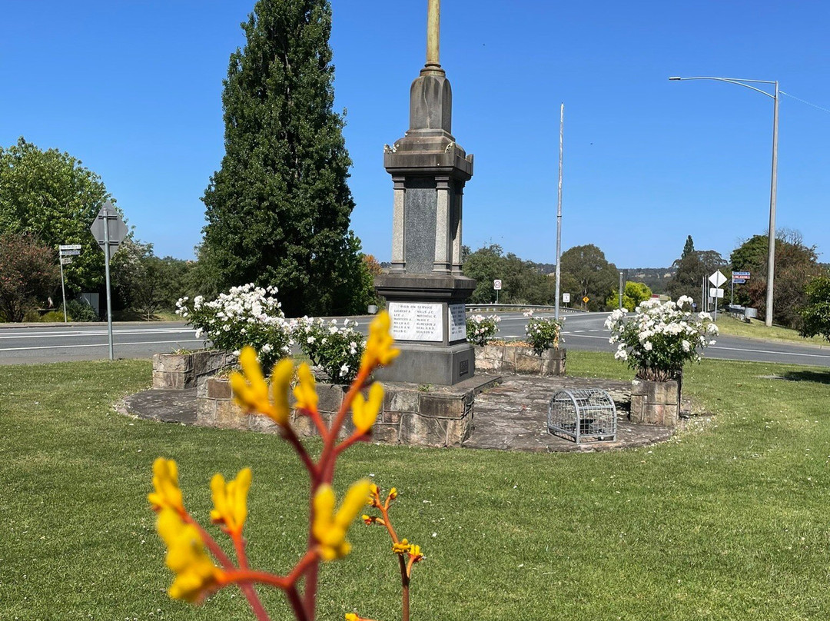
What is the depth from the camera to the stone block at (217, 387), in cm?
906.2
